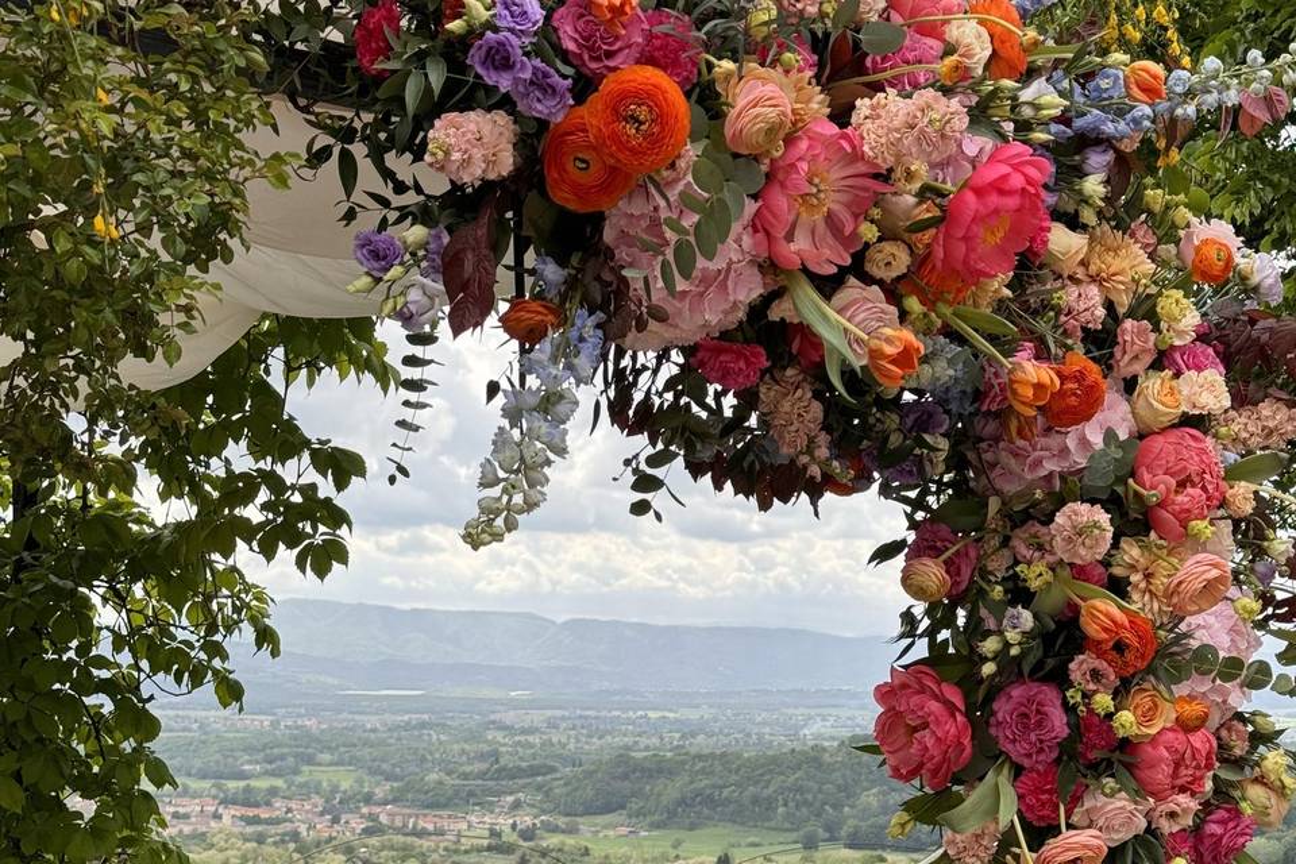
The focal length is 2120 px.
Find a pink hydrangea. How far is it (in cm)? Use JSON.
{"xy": [709, 278], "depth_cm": 179.8}
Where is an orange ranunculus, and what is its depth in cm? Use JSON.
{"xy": [639, 119], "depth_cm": 168.8}
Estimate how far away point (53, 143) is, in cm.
198.6
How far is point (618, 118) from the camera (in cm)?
168.7
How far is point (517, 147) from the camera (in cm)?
176.4
